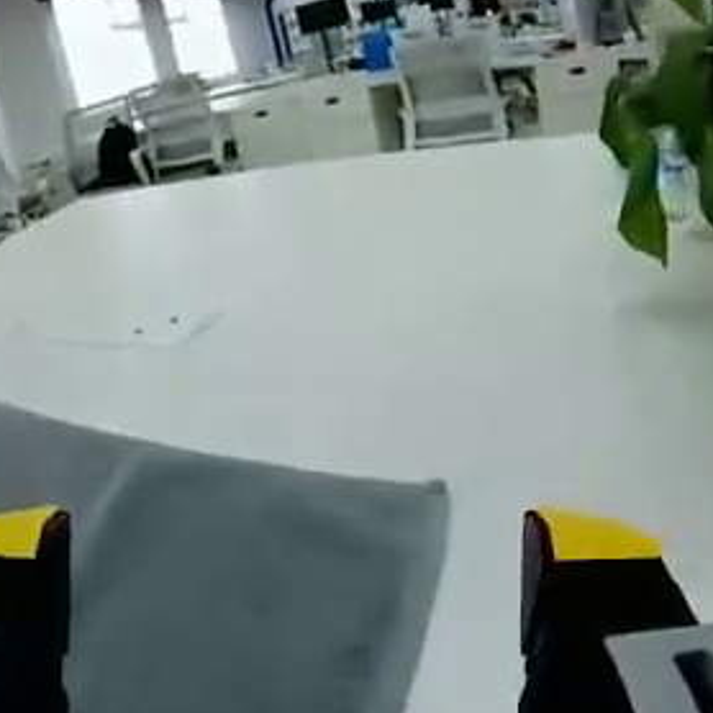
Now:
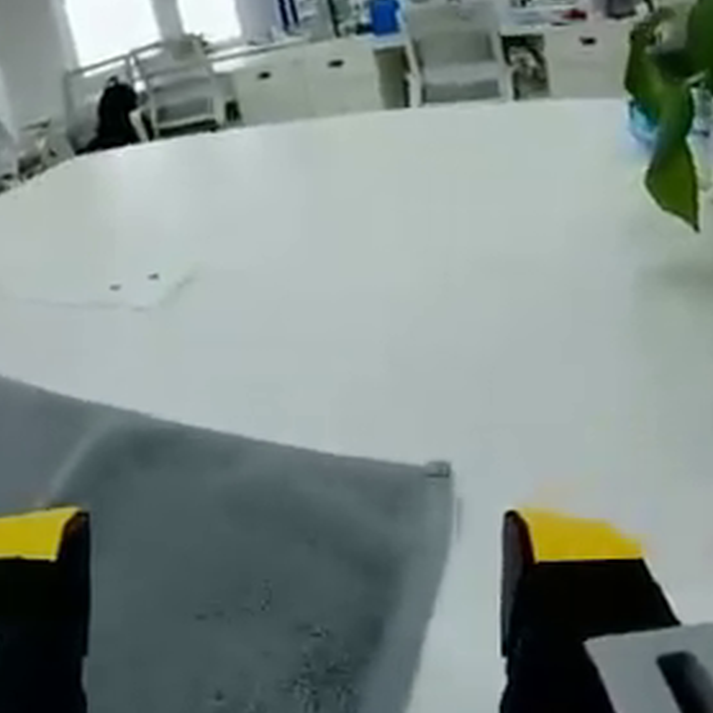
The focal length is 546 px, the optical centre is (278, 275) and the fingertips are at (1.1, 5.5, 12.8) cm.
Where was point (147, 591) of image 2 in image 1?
[182, 601]
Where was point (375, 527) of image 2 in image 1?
[380, 539]
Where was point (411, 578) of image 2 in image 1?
[412, 586]
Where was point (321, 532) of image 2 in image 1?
[333, 545]
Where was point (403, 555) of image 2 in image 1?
[405, 565]
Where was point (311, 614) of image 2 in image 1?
[323, 619]
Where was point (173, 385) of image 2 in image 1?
[196, 420]
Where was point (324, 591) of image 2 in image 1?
[335, 598]
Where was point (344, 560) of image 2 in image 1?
[354, 570]
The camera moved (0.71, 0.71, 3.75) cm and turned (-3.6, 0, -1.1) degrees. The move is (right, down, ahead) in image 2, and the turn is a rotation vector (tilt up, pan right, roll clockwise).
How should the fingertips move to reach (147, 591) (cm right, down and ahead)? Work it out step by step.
In image 1: (182, 601)
Lens distortion: too large to triangulate
Estimated depth ~ 18.0 cm
Right of the camera ~ -5.0 cm
Down from the camera ~ 12.2 cm
Offset = (right, down, depth) - fingertips = (-5.0, 12.2, 18.0) - (1.1, 5.5, 12.8) = (-6.1, 6.7, 5.2) cm
Between the fingers? no
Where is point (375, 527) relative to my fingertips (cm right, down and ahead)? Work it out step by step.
In image 1: (380, 539)
Lens distortion: too large to triangulate
Estimated depth ~ 19.0 cm
Right of the camera ~ 3.7 cm
Down from the camera ~ 9.6 cm
Offset = (right, down, depth) - fingertips = (3.7, 9.6, 19.0) - (1.1, 5.5, 12.8) = (2.6, 4.1, 6.2) cm
Between the fingers? no
